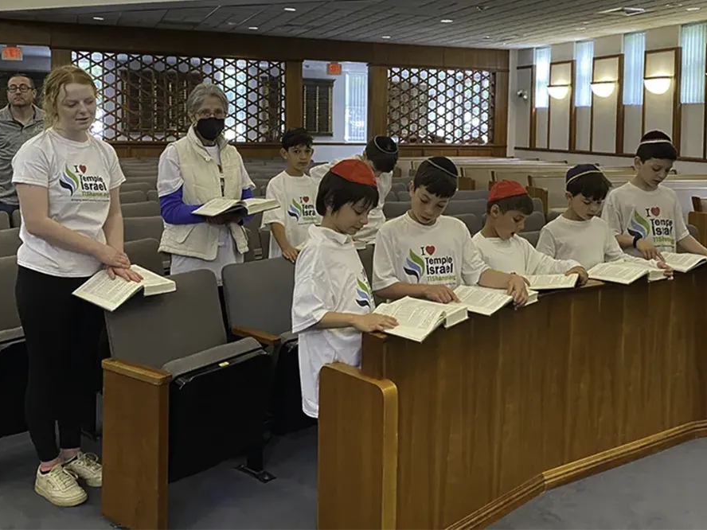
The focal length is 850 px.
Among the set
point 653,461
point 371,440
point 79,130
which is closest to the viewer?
point 371,440

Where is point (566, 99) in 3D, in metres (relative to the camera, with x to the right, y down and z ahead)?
(3.52, -2.73, 14.12)

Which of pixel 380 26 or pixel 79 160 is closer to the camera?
pixel 79 160

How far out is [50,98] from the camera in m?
2.79

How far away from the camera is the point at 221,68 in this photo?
46.4 ft

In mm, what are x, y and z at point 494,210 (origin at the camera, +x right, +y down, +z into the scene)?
(542, -209, 3277)

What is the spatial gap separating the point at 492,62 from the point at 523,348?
13.4 m

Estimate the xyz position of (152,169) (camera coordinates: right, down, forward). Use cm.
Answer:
(-224, -106, 954)

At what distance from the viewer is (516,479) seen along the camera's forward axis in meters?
2.96

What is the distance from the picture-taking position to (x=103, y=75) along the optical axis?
44.2 ft

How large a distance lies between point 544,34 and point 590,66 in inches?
41.7

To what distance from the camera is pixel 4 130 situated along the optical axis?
4.79m

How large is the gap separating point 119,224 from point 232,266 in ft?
1.80

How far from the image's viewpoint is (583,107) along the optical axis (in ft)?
44.8

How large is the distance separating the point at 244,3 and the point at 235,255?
658cm

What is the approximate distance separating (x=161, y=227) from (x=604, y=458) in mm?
2696

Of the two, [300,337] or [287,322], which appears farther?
[287,322]

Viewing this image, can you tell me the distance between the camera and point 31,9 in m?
10.9

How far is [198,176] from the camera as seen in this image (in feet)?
11.9

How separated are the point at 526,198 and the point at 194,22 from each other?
10299 mm

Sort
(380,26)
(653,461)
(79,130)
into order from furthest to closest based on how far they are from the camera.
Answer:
(380,26)
(653,461)
(79,130)

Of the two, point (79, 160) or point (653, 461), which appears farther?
point (653, 461)

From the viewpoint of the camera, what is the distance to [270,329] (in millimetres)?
3471
